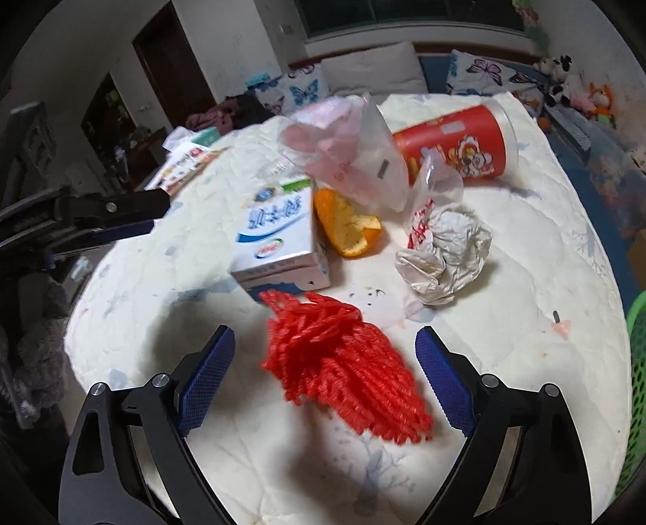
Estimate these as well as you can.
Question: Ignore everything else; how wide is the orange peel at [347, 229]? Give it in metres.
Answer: 0.035 m

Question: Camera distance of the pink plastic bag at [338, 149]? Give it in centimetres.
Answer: I'd estimate 16.4 cm.

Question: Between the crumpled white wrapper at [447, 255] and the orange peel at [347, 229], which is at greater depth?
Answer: That would be the orange peel.

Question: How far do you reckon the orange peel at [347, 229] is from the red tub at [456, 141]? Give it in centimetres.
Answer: Looks like 13.1 cm.

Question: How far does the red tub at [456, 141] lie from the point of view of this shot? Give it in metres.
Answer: About 0.182 m.

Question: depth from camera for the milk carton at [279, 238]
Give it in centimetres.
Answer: Around 17.2 cm.

